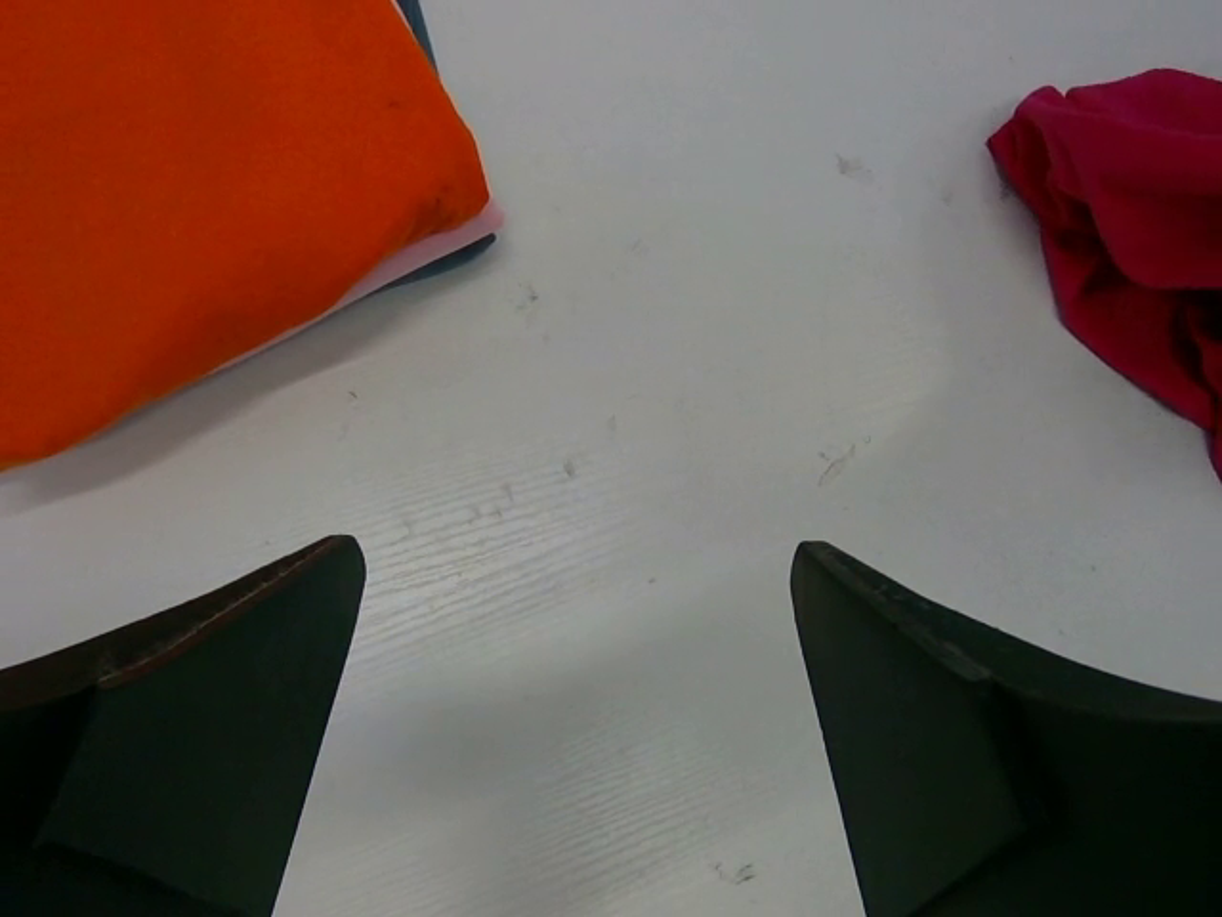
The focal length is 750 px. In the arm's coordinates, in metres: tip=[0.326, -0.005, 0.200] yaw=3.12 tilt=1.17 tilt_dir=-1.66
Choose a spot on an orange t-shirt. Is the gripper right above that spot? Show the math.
Orange t-shirt: pixel (214, 163)
Spot straight below the gripper: (519, 624)
Error right in the image ~ -0.122 m
Error up in the image ~ 0.156 m
Image right, in the arm's axes = (cos(yaw), sin(yaw)) = (cos(3.12), sin(3.12)) = (-1.000, 0.022)
Image up, in the arm's axes = (-sin(yaw), cos(yaw)) = (-0.022, -1.000)
Move = error right * image right + error up * image up = -0.122 * (-1.000, 0.022) + 0.156 * (-0.022, -1.000) = (0.119, -0.159) m
New position = tip + move = (0.326, -0.005) + (0.119, -0.159) = (0.445, -0.164) m
Distance to move = sqrt(0.119**2 + (-0.159)**2) = 0.199 m
Lined up (within 0.02 m)? 0.199 >= 0.02, so no
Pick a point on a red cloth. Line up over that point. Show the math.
Red cloth: pixel (1114, 163)
Spot straight below the gripper: (519, 624)
Error right in the image ~ 0.279 m
Error up in the image ~ 0.223 m
Image right, in the arm's axes = (cos(yaw), sin(yaw)) = (cos(3.12), sin(3.12)) = (-1.000, 0.022)
Image up, in the arm's axes = (-sin(yaw), cos(yaw)) = (-0.022, -1.000)
Move = error right * image right + error up * image up = 0.279 * (-1.000, 0.022) + 0.223 * (-0.022, -1.000) = (-0.284, -0.217) m
New position = tip + move = (0.326, -0.005) + (-0.284, -0.217) = (0.042, -0.222) m
Distance to move = sqrt((-0.284)**2 + (-0.217)**2) = 0.357 m
Lined up to begin with (within 0.02 m)? 0.357 >= 0.02, so no
